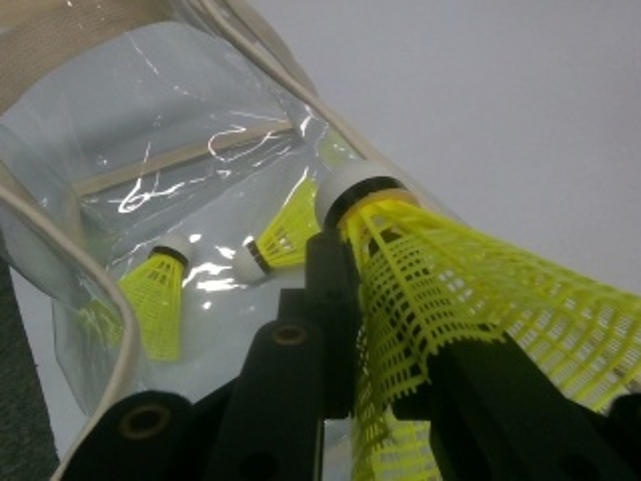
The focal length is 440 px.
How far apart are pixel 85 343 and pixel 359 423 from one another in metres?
0.26

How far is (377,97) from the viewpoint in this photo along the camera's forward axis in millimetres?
388

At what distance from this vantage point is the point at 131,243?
0.31 meters

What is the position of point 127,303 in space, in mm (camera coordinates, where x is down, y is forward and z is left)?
(19, 128, 58)

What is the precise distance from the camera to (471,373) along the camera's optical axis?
63 millimetres

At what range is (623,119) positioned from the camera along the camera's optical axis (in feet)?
1.48

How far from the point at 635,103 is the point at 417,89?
9.85 inches

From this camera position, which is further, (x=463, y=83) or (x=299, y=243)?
(x=463, y=83)

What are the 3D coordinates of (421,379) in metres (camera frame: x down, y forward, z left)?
(0.023, 0.072, -0.017)

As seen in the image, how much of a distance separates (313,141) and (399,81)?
10.7cm

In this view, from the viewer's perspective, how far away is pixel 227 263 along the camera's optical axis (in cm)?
32.2

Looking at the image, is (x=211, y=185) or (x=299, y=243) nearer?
(x=299, y=243)

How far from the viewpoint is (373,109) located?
384mm

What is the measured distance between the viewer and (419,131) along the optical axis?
390 mm

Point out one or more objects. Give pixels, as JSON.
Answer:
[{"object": "yellow shuttlecock", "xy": [489, 301]}]

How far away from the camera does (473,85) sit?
0.42 meters

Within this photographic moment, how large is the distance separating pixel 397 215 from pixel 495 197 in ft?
1.01

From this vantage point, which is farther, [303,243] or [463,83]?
[463,83]
